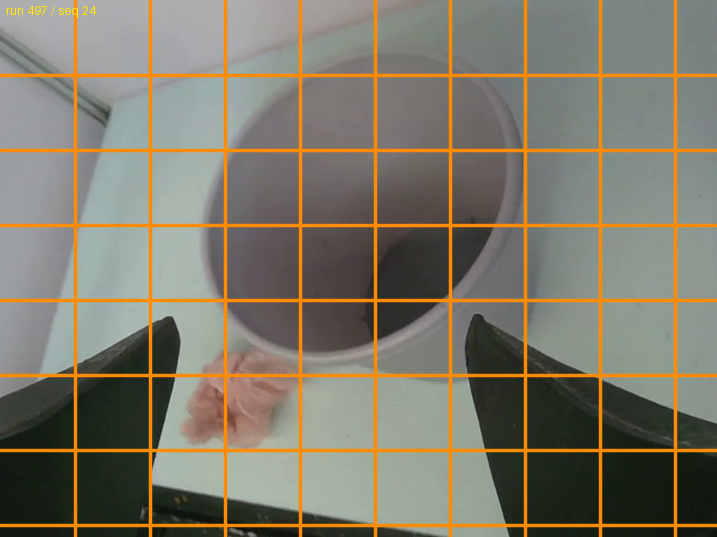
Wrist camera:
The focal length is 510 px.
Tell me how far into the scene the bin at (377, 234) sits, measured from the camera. I'd estimate 24.1 inches.
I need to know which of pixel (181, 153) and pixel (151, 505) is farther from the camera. pixel (181, 153)
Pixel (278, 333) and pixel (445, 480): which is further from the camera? pixel (445, 480)
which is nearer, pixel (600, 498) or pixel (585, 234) Pixel (600, 498) is closer to the camera.
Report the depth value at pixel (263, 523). Looks like 23.2 inches.
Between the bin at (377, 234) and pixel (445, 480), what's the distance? About 11.0 inches apart.
